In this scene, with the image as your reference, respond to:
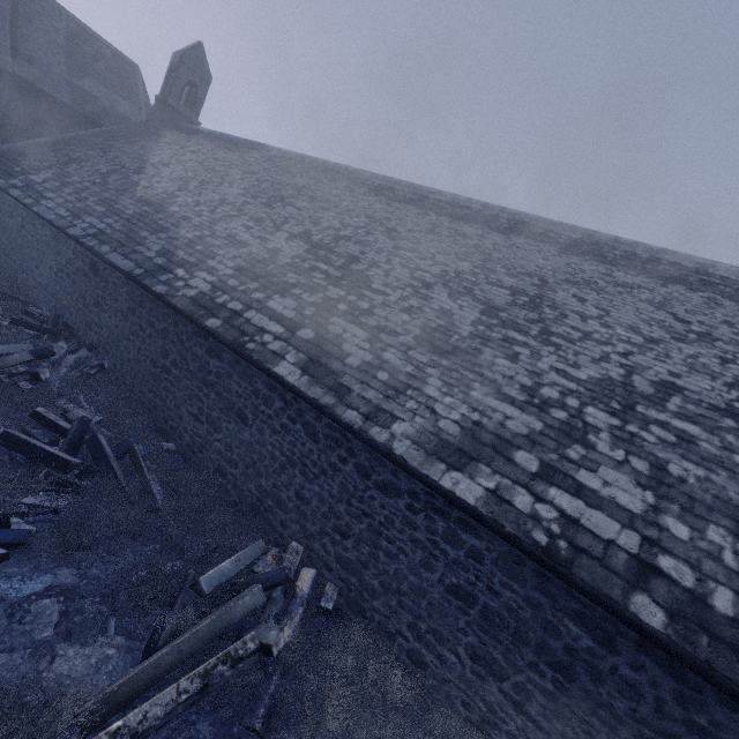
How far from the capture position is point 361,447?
5785mm

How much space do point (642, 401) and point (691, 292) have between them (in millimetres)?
4393

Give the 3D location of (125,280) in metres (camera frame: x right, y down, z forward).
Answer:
(-6.19, -2.27, 9.36)

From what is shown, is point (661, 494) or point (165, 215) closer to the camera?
point (661, 494)

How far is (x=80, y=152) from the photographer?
52.6 feet

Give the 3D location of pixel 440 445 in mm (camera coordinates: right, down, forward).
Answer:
(1037, 1104, 5395)

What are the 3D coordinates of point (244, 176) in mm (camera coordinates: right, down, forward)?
(-4673, -7214, 13781)

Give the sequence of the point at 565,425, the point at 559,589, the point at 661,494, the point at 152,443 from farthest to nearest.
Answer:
the point at 152,443 → the point at 565,425 → the point at 661,494 → the point at 559,589

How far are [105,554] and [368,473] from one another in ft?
12.4

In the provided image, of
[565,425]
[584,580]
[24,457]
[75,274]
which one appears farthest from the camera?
[75,274]

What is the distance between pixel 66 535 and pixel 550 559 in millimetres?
6020

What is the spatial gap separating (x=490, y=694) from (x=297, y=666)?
2453 mm

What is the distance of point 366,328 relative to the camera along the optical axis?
7.36 m

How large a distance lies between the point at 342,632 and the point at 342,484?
203cm

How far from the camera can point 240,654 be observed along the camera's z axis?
4.03 meters

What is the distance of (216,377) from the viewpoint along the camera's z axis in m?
7.47

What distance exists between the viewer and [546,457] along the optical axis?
5219 mm

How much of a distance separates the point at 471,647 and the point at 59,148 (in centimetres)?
2358

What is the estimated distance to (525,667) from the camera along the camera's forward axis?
4484mm

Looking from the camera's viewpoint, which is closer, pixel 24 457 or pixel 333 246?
pixel 24 457

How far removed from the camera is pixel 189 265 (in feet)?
30.1

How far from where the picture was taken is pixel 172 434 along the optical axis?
7.99 m

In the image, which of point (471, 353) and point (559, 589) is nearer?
point (559, 589)
